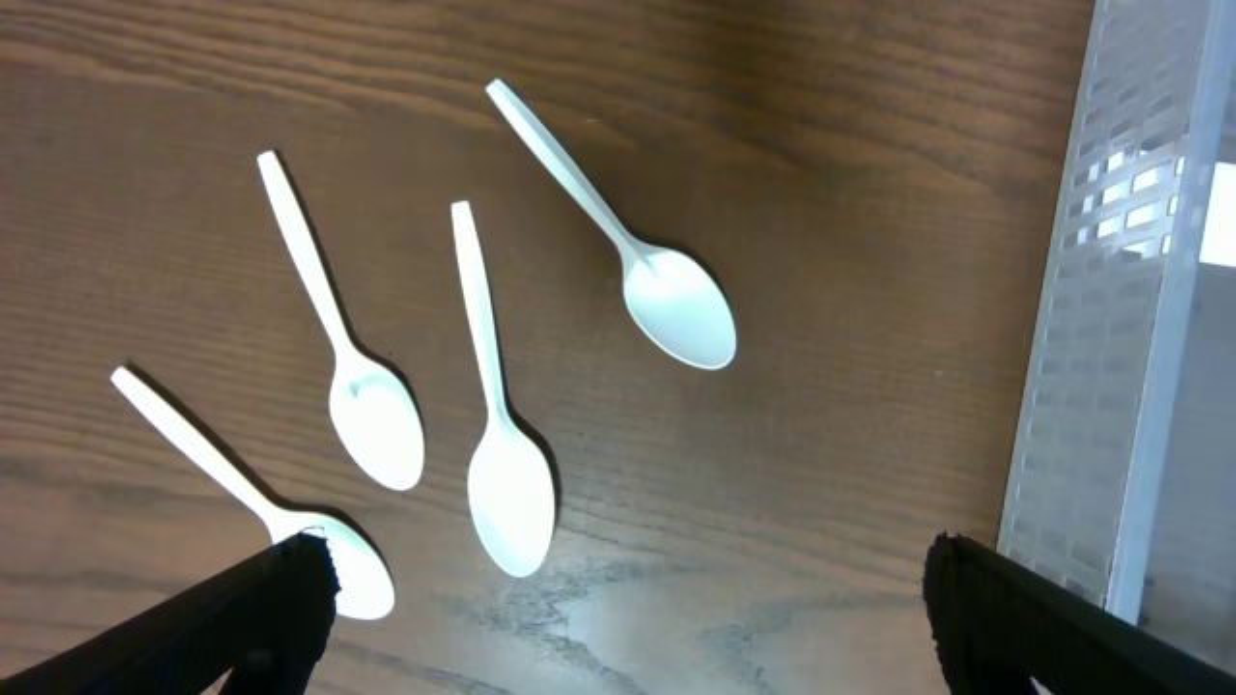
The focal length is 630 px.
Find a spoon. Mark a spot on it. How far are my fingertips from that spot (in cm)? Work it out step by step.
Where the fingertips would meet: pixel (616, 571), depth: about 9.5 cm
Spoon: pixel (676, 300), depth: about 27.6 cm
Ahead = object depth - fingertip depth = 27.6 - 9.5 = 18.1 cm
Right of the fingertips: about 2.5 cm
Down from the fingertips: about -5.5 cm
Distance = sqrt(ahead^2 + right^2 + down^2) = sqrt(18.1^2 + 2.5^2 + (-5.5)^2) = 19.1 cm
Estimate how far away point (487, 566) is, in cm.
28.2
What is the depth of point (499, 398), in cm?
28.2
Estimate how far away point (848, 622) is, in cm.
27.6
